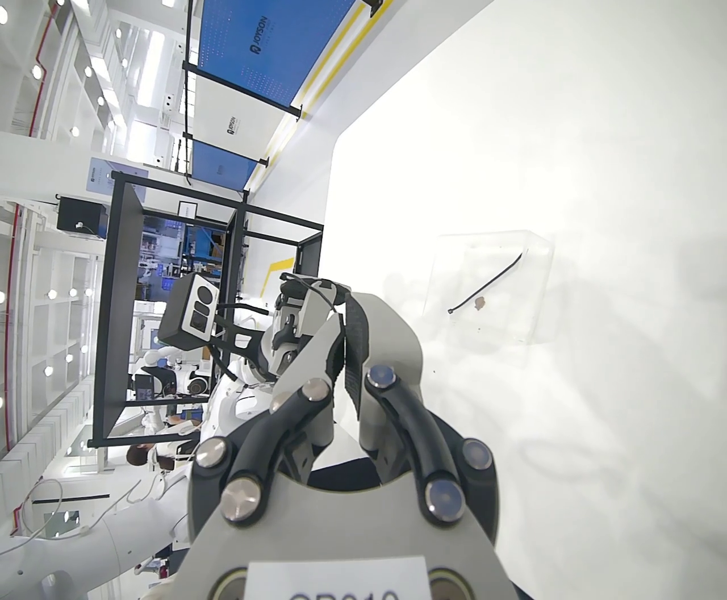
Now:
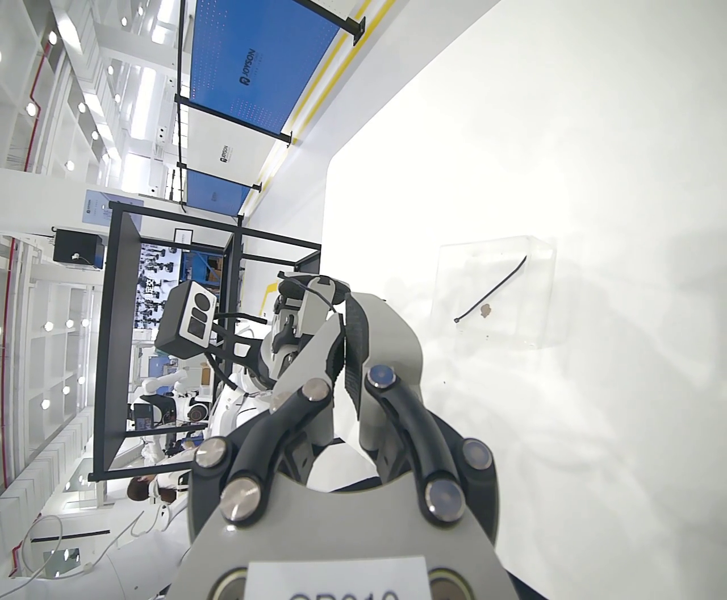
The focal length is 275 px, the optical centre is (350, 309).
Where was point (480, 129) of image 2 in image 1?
[490, 115]
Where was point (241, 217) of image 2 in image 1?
[246, 192]
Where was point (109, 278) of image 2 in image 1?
[111, 252]
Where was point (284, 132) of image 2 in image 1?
[293, 105]
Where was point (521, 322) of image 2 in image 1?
[514, 317]
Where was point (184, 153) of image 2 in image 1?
[190, 123]
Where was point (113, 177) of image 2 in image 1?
[119, 145]
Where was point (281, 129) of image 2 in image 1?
[291, 102]
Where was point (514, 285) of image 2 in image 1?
[510, 280]
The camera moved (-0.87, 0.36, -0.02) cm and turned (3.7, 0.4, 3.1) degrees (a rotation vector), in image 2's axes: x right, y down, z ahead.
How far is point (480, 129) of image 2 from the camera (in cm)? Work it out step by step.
Match in image 1: (490, 115)
Lens distortion: too large to triangulate
Depth ≈ 30.0 cm
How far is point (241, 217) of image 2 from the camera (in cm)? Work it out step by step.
Match in image 1: (246, 192)
Lens distortion: small
Corrected for the turn = (246, 192) rotated by (-3.7, -0.4, -3.1) degrees = (241, 218)
Parallax in y = 218 - 217 = 1 px, too small to triangulate
Depth ≈ 472.8 cm
